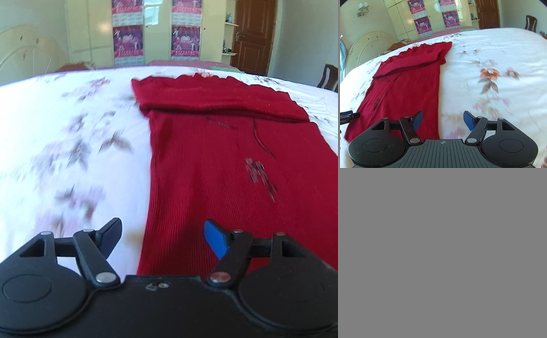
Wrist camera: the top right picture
the point at 404,83 → the bed near 495,58 length: 0.300 m.
closer: the sweater near 407,87 or the point at 396,15: The sweater near 407,87.
estimated depth of the wardrobe near 422,17: 1.904 m.
depth difference (the point at 513,25 farther than the point at 382,46): 0.264 m.
Euclidean the wardrobe near 422,17–the sweater near 407,87: 2.510 m.
depth reading for the bed near 495,58: 0.267 m.
